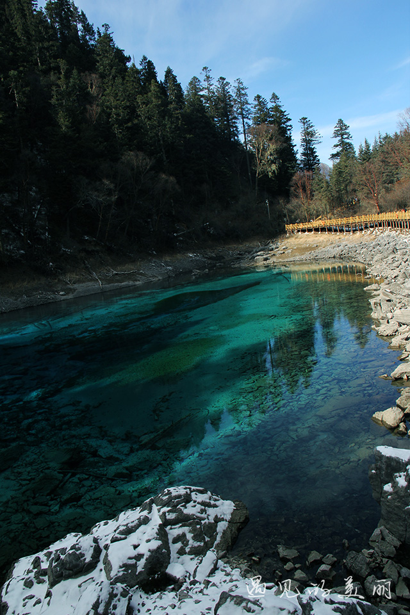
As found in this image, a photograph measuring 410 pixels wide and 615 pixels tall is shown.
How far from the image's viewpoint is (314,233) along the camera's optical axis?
1791 inches

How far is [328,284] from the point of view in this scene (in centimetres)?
2188

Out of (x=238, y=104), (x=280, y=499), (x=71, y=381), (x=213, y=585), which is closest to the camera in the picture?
(x=213, y=585)

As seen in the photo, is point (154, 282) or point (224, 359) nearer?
point (224, 359)

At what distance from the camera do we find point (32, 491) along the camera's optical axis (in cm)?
614

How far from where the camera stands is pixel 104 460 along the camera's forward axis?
22.2ft

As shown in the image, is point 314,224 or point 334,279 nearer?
point 334,279

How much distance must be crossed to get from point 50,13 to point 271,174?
43316 millimetres

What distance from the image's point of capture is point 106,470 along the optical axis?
644 cm

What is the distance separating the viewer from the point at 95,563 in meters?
3.69

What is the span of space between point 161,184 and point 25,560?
38.4 m

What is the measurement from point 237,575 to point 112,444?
4.36 m

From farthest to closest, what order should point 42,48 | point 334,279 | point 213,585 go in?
point 42,48
point 334,279
point 213,585

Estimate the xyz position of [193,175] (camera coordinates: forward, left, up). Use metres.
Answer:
(53.78, 1.73, 20.36)

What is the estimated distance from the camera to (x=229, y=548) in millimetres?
4219

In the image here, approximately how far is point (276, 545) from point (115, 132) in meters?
42.8

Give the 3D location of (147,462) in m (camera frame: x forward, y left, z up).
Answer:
(6.52, 1.07, -2.90)

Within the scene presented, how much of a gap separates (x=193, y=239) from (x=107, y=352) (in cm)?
3448

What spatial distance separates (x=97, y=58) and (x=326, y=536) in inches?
2417

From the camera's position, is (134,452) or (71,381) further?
(71,381)

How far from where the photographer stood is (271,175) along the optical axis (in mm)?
57344

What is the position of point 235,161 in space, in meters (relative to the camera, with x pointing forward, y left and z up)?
(65.00, -5.66, 27.11)

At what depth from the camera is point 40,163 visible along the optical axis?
32.5 meters
